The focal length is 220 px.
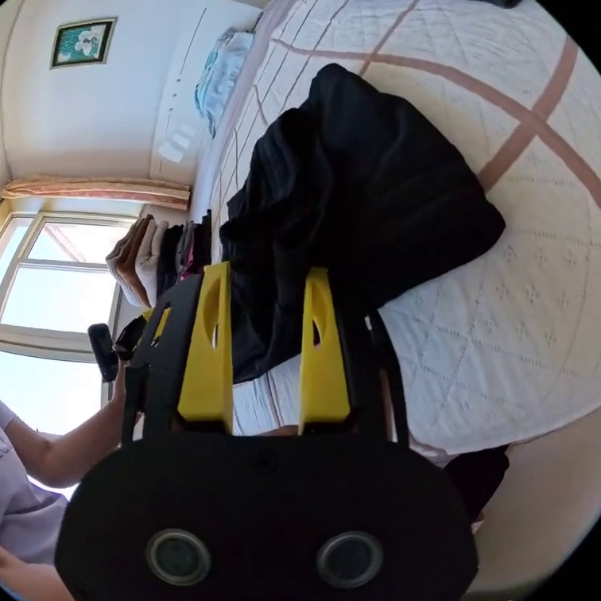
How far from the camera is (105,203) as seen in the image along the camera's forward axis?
166.5cm

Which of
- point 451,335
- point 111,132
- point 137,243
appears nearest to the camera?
point 451,335

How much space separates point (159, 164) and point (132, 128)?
520mm

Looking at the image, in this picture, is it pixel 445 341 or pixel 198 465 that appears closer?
pixel 198 465

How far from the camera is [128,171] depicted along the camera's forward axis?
1.716m

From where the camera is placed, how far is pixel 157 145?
161.2cm

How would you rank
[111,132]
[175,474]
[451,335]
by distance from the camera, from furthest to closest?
[111,132], [451,335], [175,474]

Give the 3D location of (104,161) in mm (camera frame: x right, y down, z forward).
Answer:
(-2069, -1517, 1487)

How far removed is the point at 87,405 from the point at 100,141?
2.487m

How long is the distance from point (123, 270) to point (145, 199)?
5.386 feet

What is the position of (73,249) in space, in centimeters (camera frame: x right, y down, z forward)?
(-226.0, -51.3, 143.4)

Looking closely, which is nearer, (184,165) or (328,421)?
(328,421)

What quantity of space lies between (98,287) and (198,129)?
5.753ft

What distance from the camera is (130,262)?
69.0 cm

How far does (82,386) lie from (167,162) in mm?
2283

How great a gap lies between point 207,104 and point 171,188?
1.046 metres

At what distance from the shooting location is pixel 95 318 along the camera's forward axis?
1.314 metres

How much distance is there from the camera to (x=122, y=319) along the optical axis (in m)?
1.264

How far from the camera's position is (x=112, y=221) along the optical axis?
1805mm

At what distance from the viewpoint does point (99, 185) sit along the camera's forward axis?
1440 mm

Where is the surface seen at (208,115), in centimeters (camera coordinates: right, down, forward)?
(-64.8, -140.2, 122.5)

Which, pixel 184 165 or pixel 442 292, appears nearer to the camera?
pixel 442 292

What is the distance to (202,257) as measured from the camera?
30.67 inches
